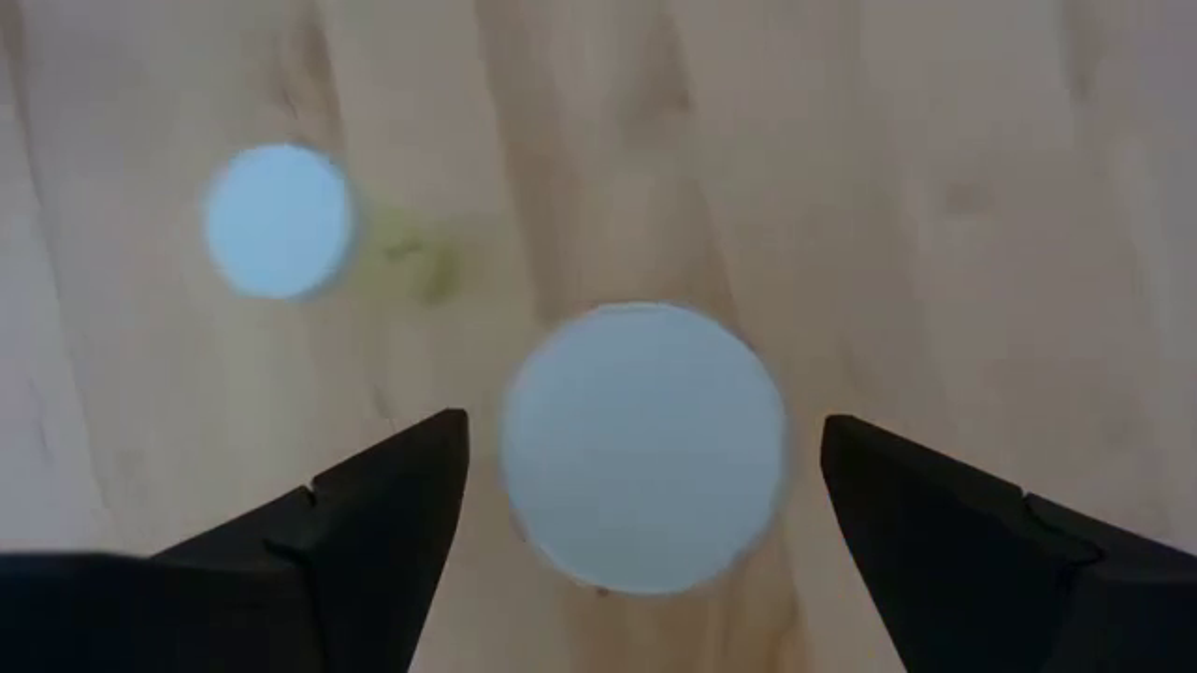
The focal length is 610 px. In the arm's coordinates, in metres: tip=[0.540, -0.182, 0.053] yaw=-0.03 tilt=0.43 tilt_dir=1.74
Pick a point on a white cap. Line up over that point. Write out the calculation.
White cap: at (646, 445)
Going straight down, the gripper lands at: (659, 448)
Offset right in the image ~ -0.002 m
Offset up in the image ~ 0.001 m
Image right, in the arm's axes = (cos(yaw), sin(yaw)) = (cos(-0.03), sin(-0.03)) = (1.000, -0.030)
Image up, in the arm's axes = (-sin(yaw), cos(yaw)) = (0.030, 1.000)
Move = offset right * image right + offset up * image up = -0.002 * (1.000, -0.030) + 0.001 * (0.030, 1.000) = (-0.002, 0.001) m
Target = tip + move = (0.540, -0.182) + (-0.002, 0.001) = (0.538, -0.181) m
Length of the move = sqrt((-0.002)**2 + 0.001**2) = 0.002 m
Lined up before the move (within 0.02 m)? 0.002 < 0.02, so yes
